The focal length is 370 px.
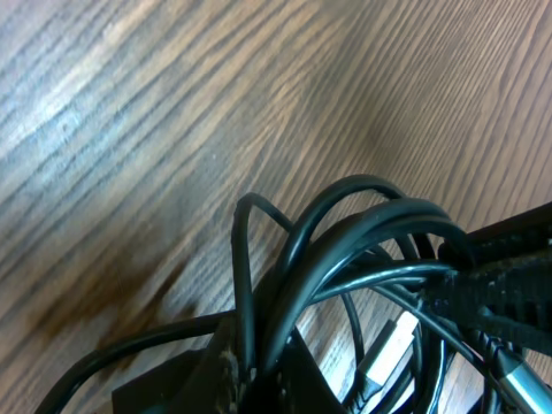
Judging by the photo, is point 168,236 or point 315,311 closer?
point 168,236

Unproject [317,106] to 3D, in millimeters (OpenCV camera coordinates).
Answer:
(19, -46, 172)

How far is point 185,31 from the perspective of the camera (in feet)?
0.48

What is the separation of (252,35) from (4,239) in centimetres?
12.2

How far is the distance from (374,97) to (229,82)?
0.248 feet

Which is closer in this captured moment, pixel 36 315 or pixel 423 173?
pixel 36 315

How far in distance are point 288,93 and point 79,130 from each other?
0.09 meters

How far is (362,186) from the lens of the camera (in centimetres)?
11.5

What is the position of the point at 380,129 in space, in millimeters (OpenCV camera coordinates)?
(52, -39, 188)

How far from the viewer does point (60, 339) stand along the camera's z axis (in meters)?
0.13

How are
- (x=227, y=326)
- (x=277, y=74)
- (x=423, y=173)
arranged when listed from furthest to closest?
(x=423, y=173), (x=277, y=74), (x=227, y=326)

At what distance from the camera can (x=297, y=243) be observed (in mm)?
93

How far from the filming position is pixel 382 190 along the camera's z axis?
0.395 feet

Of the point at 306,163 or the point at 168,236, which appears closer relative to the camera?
the point at 168,236

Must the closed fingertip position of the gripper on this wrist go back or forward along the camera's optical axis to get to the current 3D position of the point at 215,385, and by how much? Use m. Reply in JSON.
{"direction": "back", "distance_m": 0.034}

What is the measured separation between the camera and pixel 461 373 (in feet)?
0.70

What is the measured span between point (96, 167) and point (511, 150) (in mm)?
233

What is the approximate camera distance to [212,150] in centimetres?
15.1

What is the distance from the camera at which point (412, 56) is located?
198 millimetres

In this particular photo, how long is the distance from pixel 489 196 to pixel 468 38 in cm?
9.2

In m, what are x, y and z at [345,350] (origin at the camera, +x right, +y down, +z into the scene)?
(0.033, 0.068, 0.178)

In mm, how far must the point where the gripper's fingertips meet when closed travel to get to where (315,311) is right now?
81

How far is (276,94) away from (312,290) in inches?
4.10

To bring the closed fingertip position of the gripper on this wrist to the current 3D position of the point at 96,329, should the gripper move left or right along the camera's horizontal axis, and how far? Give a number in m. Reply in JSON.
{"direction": "left", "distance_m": 0.061}

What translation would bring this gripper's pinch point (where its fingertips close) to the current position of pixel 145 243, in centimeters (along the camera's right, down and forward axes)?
(-4.6, -2.0, 4.4)

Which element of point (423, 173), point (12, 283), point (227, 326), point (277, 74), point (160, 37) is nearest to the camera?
point (227, 326)

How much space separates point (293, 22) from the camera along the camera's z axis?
16.7 centimetres
